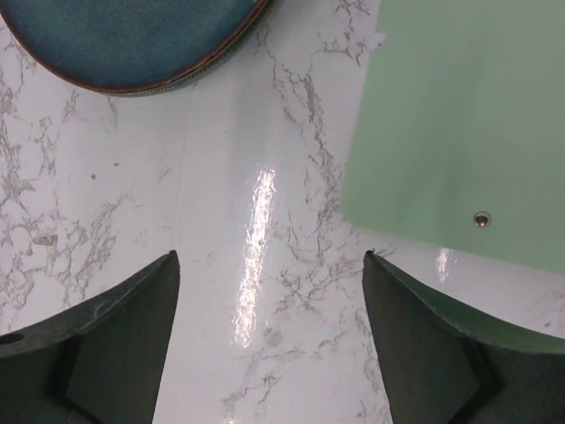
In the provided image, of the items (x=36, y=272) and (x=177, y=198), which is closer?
(x=177, y=198)

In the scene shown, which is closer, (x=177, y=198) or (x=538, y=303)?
(x=538, y=303)

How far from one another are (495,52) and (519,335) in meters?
0.168

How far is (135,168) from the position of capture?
0.270 m

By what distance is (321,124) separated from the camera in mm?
229

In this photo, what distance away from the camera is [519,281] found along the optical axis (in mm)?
209

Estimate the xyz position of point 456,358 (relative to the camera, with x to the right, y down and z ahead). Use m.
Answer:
(0.032, 0.027, 0.074)

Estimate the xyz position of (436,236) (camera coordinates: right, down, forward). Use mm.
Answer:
(82, 13, 210)

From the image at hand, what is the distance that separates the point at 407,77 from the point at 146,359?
0.183 m

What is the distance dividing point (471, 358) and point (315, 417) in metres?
0.217

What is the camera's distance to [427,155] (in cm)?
20.9

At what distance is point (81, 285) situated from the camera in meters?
0.299

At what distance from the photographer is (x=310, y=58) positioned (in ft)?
0.739

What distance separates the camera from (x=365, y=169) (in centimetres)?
22.2

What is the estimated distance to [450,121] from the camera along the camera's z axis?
203 mm

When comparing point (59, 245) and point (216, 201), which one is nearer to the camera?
point (216, 201)

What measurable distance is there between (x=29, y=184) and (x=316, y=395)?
0.264 metres

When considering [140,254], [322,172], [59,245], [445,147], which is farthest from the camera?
[59,245]

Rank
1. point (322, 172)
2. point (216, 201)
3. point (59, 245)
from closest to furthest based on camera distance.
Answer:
point (322, 172), point (216, 201), point (59, 245)

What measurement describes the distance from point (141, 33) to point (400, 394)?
0.746ft

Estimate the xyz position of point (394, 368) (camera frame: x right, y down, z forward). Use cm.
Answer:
(3.2, 4.4, 11.2)

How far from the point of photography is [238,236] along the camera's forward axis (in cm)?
25.4

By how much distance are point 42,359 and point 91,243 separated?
0.251m
